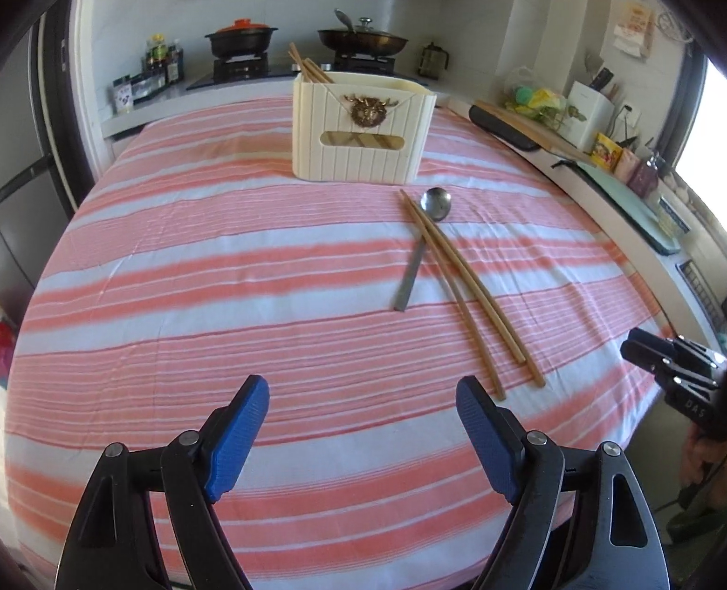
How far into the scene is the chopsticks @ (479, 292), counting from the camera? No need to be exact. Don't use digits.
Two hundred thirty-six millimetres
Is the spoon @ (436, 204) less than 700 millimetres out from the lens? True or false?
True
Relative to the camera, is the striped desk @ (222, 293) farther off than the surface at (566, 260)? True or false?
False
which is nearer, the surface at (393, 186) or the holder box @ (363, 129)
The holder box @ (363, 129)
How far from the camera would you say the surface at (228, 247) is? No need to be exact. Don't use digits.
Two hundred thirty-eight millimetres
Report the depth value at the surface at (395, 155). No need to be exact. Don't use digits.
Three hundred thirteen millimetres
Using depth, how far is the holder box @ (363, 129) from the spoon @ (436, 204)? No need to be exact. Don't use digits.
One hundred seventeen millimetres
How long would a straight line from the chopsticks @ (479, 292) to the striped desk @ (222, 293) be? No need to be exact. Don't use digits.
Two hundred twelve millimetres
